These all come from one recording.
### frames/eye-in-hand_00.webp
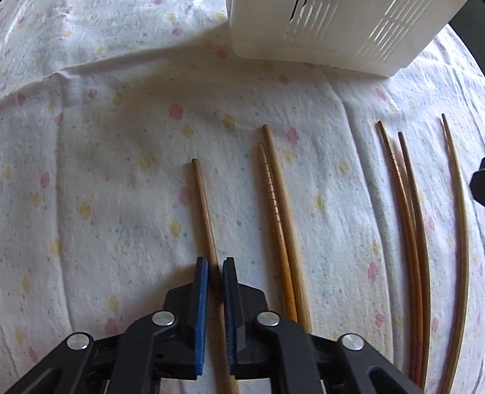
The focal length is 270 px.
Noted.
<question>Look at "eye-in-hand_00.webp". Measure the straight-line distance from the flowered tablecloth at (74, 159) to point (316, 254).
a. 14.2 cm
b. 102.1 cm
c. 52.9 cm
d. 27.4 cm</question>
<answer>a</answer>
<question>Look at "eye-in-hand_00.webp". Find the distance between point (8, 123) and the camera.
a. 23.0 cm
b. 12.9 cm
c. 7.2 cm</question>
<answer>b</answer>
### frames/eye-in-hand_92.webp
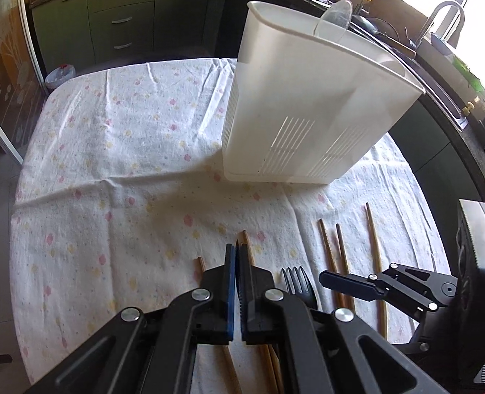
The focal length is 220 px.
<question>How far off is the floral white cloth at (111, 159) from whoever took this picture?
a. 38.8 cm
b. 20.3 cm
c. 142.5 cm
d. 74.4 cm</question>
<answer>b</answer>
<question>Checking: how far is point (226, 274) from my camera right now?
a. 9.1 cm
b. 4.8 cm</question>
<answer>a</answer>
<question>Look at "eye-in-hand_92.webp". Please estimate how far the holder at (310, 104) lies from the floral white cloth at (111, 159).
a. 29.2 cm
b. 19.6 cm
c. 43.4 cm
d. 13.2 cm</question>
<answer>b</answer>
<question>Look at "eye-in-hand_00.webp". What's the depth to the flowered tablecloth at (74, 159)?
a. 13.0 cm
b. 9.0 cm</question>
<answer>a</answer>
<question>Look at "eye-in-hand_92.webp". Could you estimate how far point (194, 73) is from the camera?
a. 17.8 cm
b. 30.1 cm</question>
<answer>b</answer>
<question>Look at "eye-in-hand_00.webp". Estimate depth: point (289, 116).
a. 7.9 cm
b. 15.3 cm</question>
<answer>b</answer>
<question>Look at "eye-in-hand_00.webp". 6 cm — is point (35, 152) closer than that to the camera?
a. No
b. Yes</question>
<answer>a</answer>
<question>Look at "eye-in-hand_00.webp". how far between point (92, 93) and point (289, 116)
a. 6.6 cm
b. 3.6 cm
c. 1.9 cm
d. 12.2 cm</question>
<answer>d</answer>
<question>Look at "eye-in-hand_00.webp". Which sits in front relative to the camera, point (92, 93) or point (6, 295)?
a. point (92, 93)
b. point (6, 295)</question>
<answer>b</answer>
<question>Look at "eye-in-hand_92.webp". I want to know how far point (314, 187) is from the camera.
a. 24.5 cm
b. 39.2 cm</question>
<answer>a</answer>
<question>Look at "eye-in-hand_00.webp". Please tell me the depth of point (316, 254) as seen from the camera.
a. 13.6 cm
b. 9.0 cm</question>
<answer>a</answer>
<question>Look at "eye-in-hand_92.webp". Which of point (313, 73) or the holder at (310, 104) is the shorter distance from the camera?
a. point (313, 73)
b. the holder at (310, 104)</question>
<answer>a</answer>
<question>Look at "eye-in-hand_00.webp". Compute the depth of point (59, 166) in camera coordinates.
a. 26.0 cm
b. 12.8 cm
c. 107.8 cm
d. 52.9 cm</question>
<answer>b</answer>
